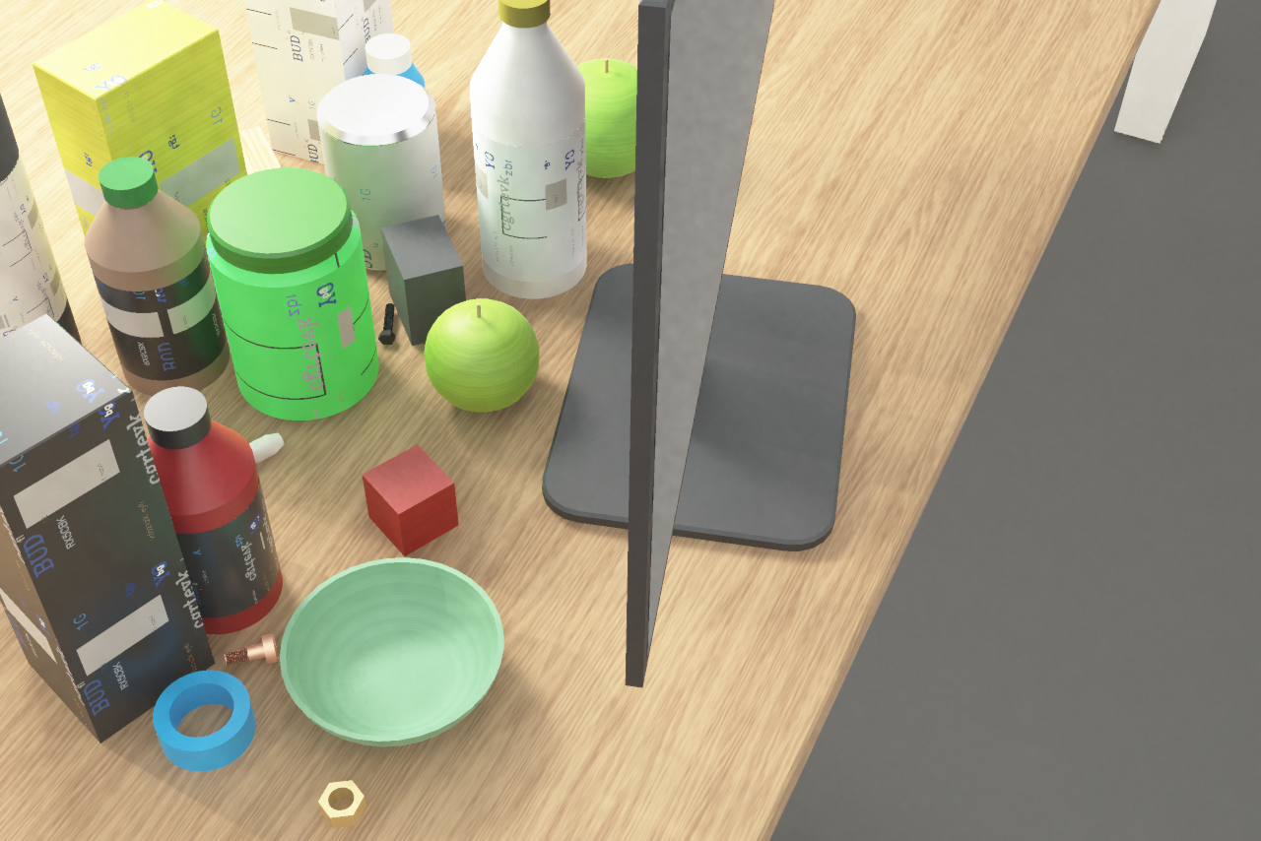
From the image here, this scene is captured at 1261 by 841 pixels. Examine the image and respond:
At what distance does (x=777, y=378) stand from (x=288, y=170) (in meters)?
0.317

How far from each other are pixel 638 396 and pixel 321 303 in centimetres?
37.0

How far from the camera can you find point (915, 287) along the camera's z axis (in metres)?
1.058

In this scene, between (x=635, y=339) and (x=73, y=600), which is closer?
(x=635, y=339)

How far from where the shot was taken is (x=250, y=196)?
0.904 meters

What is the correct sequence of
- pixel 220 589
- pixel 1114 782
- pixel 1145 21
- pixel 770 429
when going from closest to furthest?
pixel 220 589
pixel 770 429
pixel 1145 21
pixel 1114 782

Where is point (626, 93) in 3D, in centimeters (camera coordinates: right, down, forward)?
(-0.3, -22.1, 108.1)

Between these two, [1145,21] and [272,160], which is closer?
[272,160]

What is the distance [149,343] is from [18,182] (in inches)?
4.57

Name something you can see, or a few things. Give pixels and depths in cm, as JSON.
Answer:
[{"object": "monitor", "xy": [756, 347], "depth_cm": 100.3}, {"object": "can", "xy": [382, 154], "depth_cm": 98.8}]

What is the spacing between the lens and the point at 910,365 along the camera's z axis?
100.7 cm

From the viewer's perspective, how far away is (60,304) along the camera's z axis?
967 mm

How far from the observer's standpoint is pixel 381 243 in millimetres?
1039

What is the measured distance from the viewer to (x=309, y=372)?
3.059 ft

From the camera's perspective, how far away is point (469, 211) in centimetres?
110.6

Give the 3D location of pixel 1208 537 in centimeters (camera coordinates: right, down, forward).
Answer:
(75.9, 15.3, 210.4)

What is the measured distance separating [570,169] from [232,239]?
8.54 inches

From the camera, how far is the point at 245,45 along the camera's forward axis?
4.068ft
